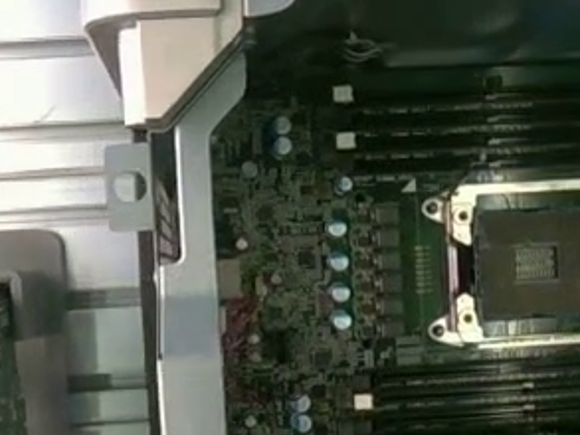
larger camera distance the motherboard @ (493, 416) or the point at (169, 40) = motherboard @ (493, 416)
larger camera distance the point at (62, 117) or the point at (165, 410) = point at (62, 117)
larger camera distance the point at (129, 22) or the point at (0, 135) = point at (0, 135)
